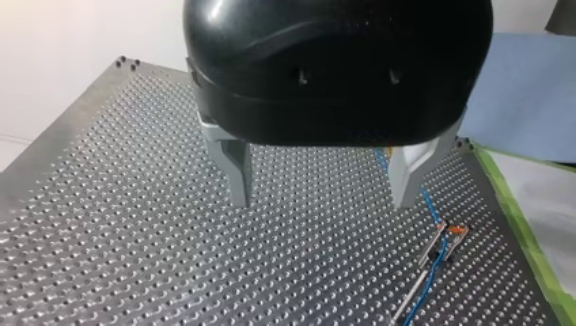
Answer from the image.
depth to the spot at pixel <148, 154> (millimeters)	655
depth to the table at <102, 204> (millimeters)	548
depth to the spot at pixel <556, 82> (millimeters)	1173
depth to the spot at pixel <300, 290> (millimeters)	518
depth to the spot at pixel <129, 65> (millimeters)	876
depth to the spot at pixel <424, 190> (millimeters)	763
